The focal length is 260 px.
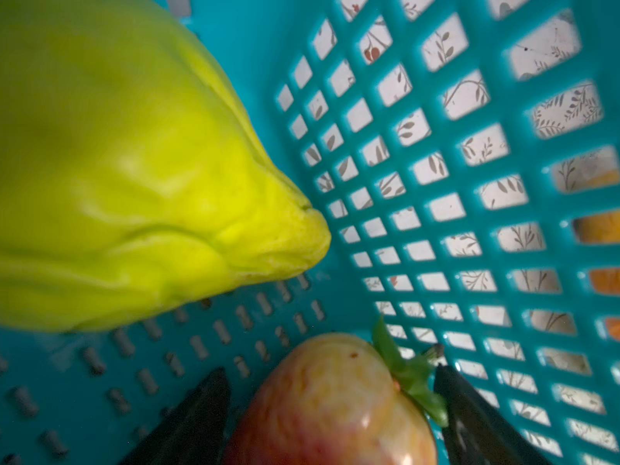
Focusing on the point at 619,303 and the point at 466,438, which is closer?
the point at 619,303

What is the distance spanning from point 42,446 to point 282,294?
0.082m

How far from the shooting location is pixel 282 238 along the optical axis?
0.069 metres

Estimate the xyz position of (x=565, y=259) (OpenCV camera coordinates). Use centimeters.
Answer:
(5.4, 0.5, 5.1)

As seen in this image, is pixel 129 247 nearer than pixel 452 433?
Yes

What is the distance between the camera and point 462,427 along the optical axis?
0.073 m

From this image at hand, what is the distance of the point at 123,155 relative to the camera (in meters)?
0.043

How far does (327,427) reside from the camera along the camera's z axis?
0.222 ft

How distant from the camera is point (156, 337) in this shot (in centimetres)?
9.6

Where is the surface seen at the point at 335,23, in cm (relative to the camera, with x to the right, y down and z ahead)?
(0.7, -5.0, 6.7)

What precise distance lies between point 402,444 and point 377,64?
0.303ft

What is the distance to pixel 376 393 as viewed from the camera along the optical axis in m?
0.072

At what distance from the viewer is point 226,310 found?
0.103 metres

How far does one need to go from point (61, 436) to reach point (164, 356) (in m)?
0.033

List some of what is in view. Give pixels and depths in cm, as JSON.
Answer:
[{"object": "wrinkled yellow-green toy pepper", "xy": [121, 180], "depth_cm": 4.3}, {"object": "glossy red-and-yellow toy apple", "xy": [334, 402], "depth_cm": 7.0}]

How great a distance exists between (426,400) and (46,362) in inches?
4.64

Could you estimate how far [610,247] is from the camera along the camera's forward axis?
0.147 ft

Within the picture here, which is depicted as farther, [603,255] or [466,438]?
[466,438]
